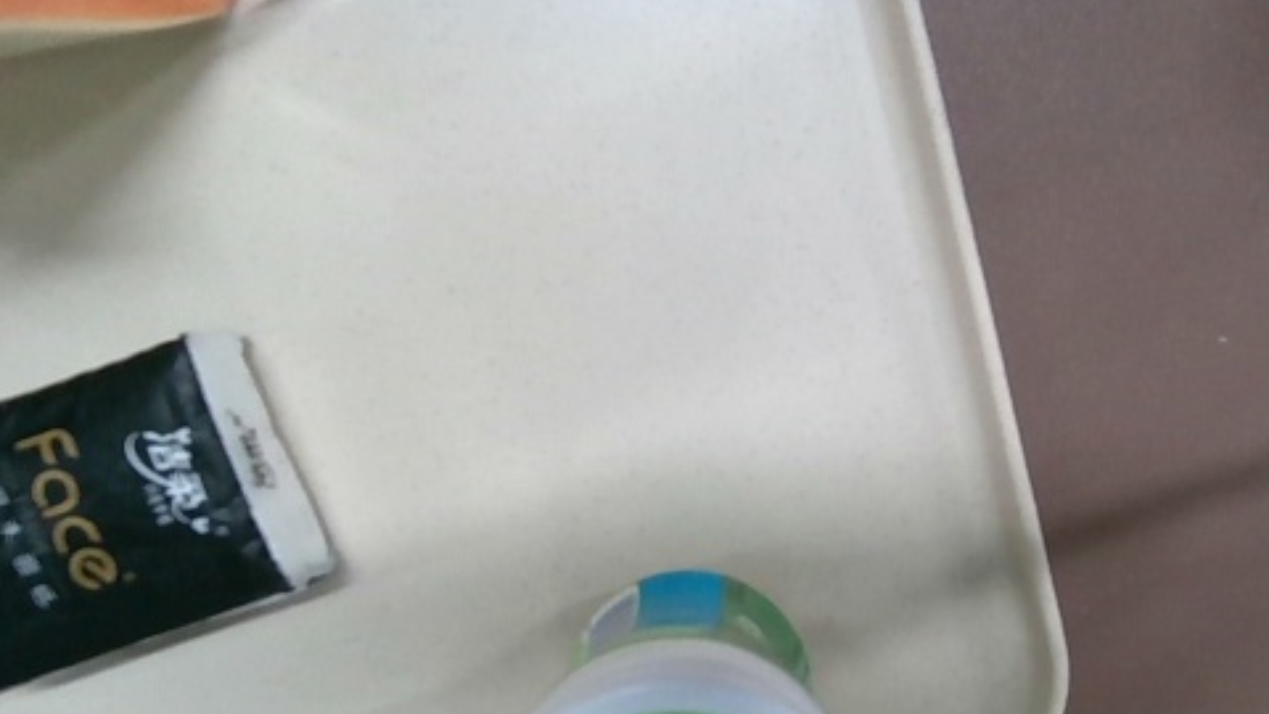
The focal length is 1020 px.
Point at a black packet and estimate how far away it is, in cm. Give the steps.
Position in the image: (91, 514)
Edges: (49, 386), (140, 640)
Apparent span = sqrt((140 - 49)^2 + (640 - 386)^2) = 270 px
Actual span ≈ 5.2 cm
Distance from the camera = focal length * actual span / apparent span = 1020 * 5.2 / 270 = 19.6 cm
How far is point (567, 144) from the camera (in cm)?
21.2
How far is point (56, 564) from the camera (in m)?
0.195
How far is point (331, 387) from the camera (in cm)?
21.9
